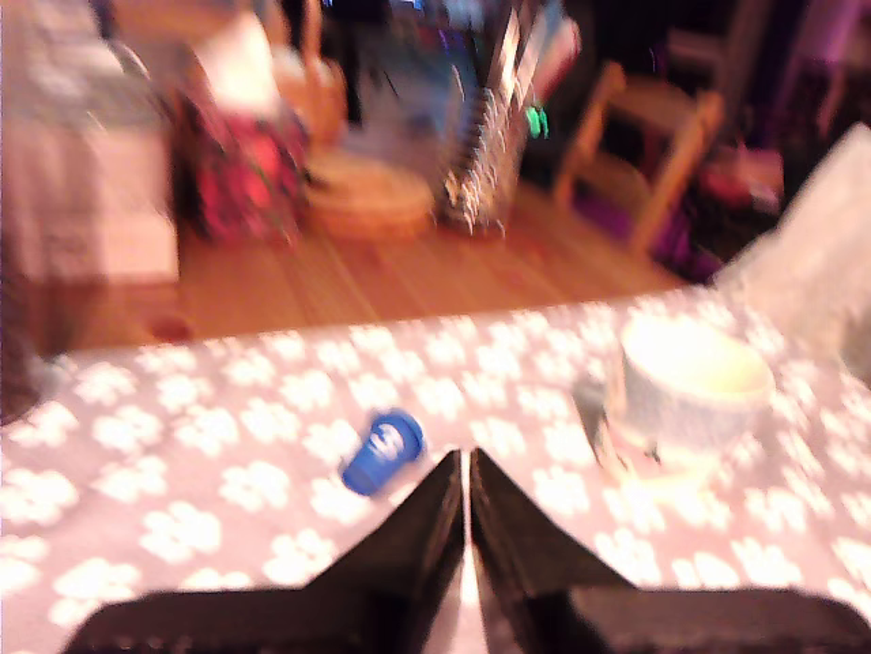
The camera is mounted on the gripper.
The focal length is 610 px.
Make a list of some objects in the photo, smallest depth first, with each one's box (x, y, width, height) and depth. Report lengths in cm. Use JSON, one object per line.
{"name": "white mug", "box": [593, 316, 181, 166], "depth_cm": 31.4}
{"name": "small blue cup", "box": [342, 410, 83, 86], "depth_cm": 32.4}
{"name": "red patterned tissue box", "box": [182, 98, 127, 145], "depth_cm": 56.4}
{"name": "round wooden box", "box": [306, 151, 128, 89], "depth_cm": 65.9}
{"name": "wire mesh pen holder", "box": [440, 89, 88, 147], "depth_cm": 68.8}
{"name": "wooden chair", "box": [554, 63, 169, 192], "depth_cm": 84.1}

